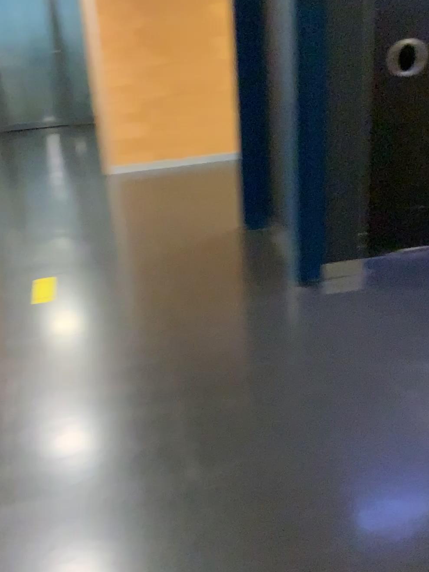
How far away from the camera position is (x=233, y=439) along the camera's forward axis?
2487 millimetres

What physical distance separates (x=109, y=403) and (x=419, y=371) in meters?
1.28

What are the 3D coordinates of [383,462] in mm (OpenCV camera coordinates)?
(568, 596, 2311)

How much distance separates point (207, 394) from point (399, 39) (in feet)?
7.41

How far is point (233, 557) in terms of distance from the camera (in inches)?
76.8

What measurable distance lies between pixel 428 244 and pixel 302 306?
46.3 inches

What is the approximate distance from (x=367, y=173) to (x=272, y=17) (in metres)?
1.06

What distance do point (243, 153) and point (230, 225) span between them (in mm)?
550

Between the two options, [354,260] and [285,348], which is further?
[354,260]

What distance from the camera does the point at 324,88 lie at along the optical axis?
11.9 feet

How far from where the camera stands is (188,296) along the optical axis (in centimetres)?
375

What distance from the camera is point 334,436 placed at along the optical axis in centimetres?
247

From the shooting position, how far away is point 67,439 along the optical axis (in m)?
2.54

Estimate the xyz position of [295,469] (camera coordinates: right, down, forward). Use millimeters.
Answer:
(274, 620, 2312)

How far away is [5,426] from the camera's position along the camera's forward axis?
2655 millimetres

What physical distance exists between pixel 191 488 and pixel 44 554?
51 centimetres

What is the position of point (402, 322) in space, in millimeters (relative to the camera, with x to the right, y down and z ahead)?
(892, 176, 3278)

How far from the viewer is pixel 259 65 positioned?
412cm

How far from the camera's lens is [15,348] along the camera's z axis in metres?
3.29
